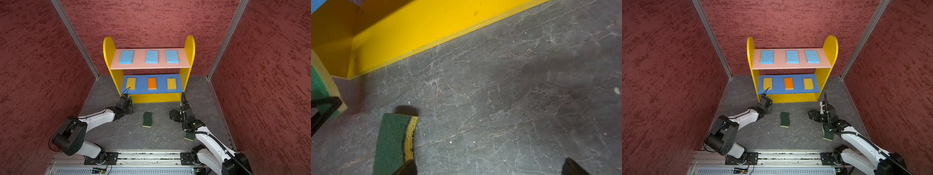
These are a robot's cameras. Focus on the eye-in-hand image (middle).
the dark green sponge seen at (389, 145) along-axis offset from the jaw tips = 10.6 centimetres
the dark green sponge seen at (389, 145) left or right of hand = left
